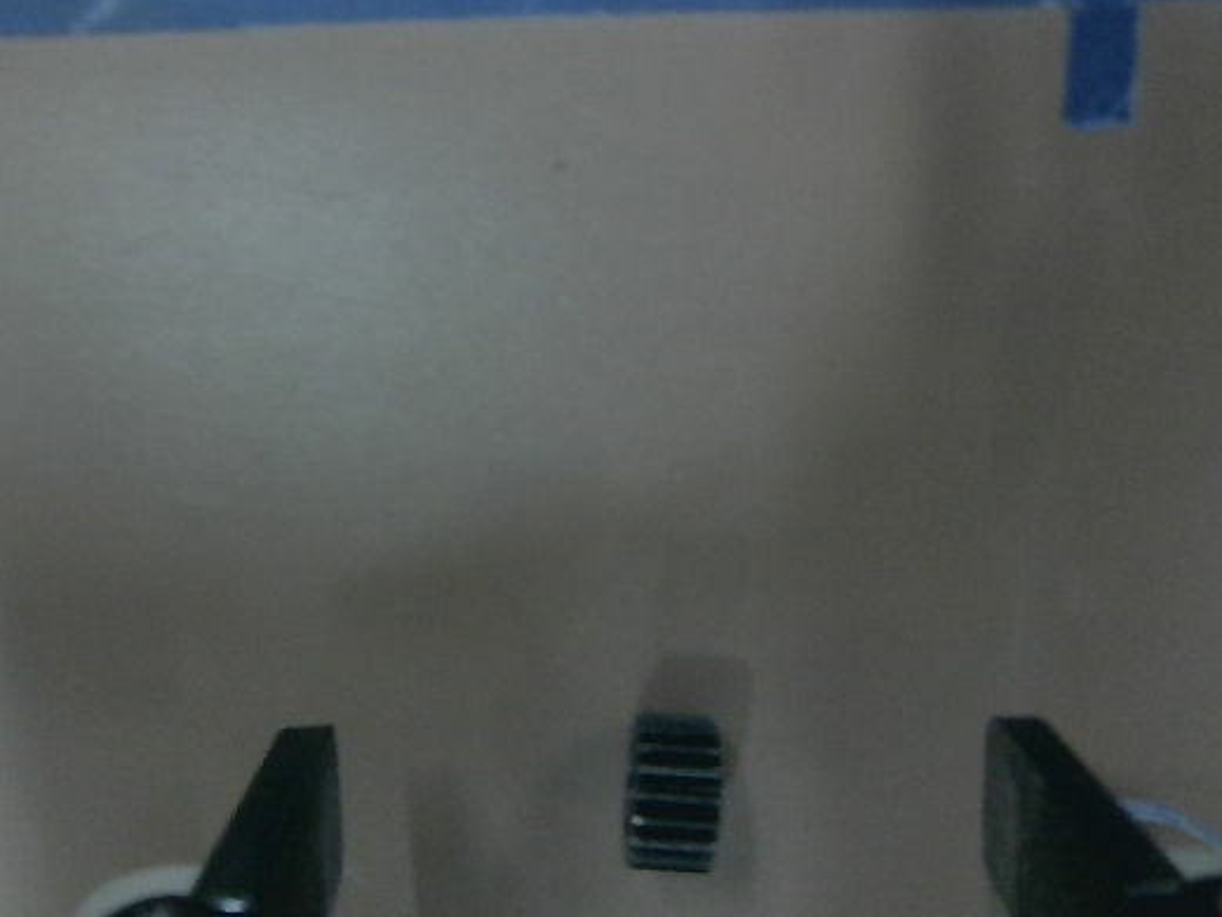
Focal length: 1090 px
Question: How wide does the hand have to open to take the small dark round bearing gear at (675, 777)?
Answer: That'd be about 15 mm.

